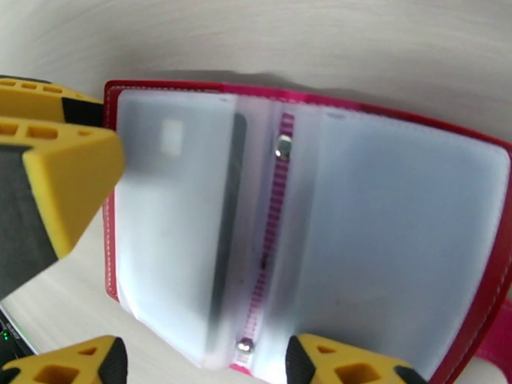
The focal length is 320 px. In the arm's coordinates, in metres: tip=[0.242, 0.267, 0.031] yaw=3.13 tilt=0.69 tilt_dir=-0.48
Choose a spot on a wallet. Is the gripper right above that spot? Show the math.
Wallet: at (271, 214)
Where the gripper would land: (246, 329)
Gap right in the picture ≈ 0.008 m
Gap up in the picture ≈ 0.042 m
Picture right, in the arm's axes = (cos(yaw), sin(yaw)) = (cos(3.13), sin(3.13)) = (-1.000, 0.012)
Picture up, in the arm's axes = (-sin(yaw), cos(yaw)) = (-0.012, -1.000)
Move = gap right × picture right + gap up × picture up = 0.008 × (-1.000, 0.012) + 0.042 × (-0.012, -1.000) = (-0.009, -0.042) m
Target = tip + move = (0.242, 0.267) + (-0.009, -0.042) = (0.233, 0.225) m
Distance to move = √((-0.009)² + (-0.042)²) = 0.043 m
Lined up (within 0.02 m)? 0.043 ≥ 0.02, so no
